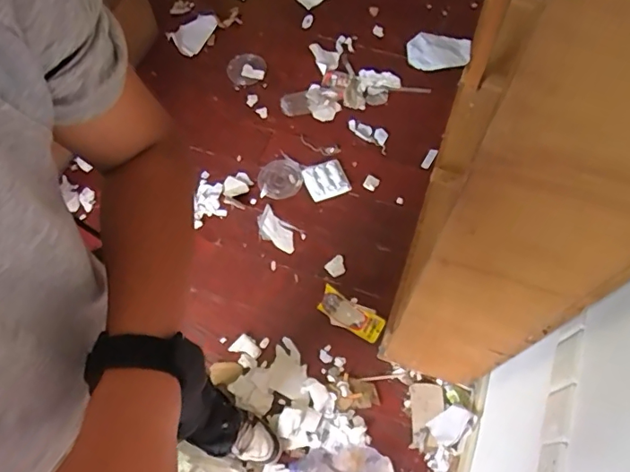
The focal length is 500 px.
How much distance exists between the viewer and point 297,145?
1.599 m

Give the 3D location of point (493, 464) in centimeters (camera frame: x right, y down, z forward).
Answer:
(40.7, 52.2, 114.7)

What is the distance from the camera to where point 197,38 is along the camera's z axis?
5.865 feet

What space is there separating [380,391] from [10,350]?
1123 mm

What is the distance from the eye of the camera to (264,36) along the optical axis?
1.802 meters

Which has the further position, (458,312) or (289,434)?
(289,434)

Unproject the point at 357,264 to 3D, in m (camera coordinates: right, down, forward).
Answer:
(0.120, 0.082, 1.430)

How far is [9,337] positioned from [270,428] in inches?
41.69

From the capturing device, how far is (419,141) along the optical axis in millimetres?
1566

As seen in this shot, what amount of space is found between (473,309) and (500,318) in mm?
41

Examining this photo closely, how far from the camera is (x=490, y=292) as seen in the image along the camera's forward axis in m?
0.719

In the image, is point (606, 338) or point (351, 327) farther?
point (351, 327)

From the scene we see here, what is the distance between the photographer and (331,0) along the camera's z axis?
6.082 feet

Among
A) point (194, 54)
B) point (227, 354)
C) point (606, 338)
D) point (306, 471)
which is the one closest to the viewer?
point (606, 338)

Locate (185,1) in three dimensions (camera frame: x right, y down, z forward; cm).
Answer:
(-49.7, -89.8, 191.1)

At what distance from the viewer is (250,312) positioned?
1392mm

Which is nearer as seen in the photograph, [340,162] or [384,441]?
[384,441]

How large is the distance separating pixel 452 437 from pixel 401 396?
0.150 meters

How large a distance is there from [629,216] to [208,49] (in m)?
1.607

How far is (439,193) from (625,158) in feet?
3.450

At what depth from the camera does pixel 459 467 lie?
119.7 centimetres

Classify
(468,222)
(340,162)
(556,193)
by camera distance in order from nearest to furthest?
1. (556,193)
2. (468,222)
3. (340,162)

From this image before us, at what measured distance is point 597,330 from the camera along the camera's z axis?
797mm
